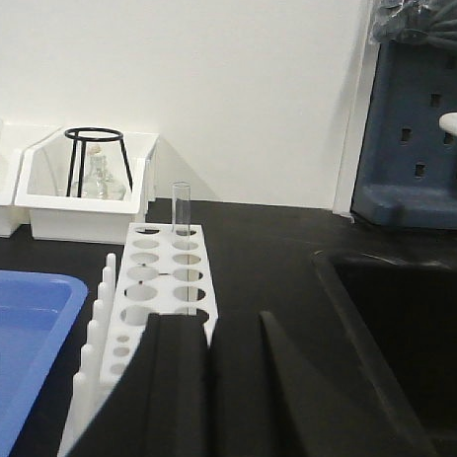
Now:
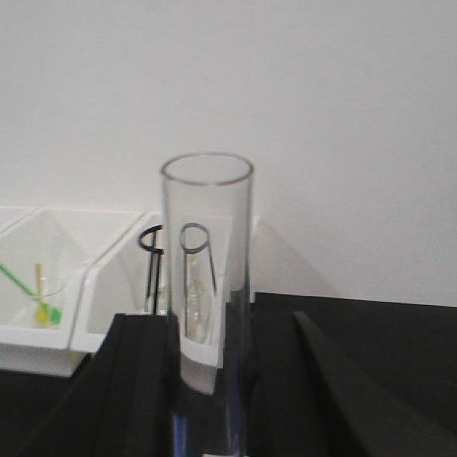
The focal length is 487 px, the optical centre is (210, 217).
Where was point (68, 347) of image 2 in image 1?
[12, 203]
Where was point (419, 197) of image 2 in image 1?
[276, 122]
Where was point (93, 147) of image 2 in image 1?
[20, 66]
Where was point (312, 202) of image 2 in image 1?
[200, 123]
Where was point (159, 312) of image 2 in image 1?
[83, 194]
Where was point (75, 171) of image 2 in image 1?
[2, 86]
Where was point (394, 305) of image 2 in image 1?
[257, 205]
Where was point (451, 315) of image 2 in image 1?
[295, 210]
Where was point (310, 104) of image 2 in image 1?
[201, 43]
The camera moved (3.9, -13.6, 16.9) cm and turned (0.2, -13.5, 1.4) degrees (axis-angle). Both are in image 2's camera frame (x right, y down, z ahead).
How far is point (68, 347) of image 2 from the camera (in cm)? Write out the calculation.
Same point in image 1: (12, 203)
Lens distortion: small
Without the rotation = (12, 203) rotated by (-0.2, 13.5, -1.4) degrees = (136, 209)
Shift in y = 209 − 347 = -138 px
Pixels from centre = 209 − 217 = -8 px
Depth = (focal length × move down − pixels from centre × move ahead) / shift = (487 × (-13.6) − (-8) × 16.9) / (-138) = (-6623.2 − (-135.2)) / (-138) = -6488 / (-138) = 47.0 cm
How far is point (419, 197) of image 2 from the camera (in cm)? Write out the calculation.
Same point in image 1: (276, 122)
Lens distortion: small
Without the rotation = (276, 122) rotated by (-0.2, 13.5, -1.4) degrees = (396, 115)
Shift in y = 115 − 197 = -82 px
Pixels from centre = 115 − 217 = -102 px
Depth = (focal length × move down − pixels from centre × move ahead) / shift = (487 × (-13.6) − (-102) × 16.9) / (-82) = (-6623.2 − (-1723.8)) / (-82) = -4899.4 / (-82) = 59.7 cm
